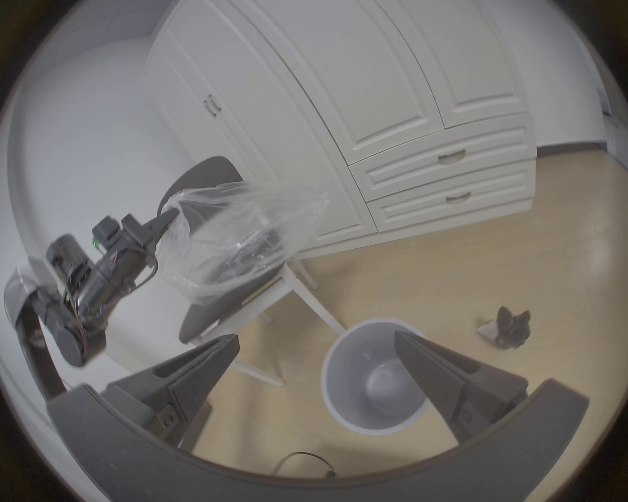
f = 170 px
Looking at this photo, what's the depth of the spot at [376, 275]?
74.7 cm.
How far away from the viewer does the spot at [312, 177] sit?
73.8 cm.
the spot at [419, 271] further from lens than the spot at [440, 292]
Yes.
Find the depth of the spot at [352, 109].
49.1 cm.
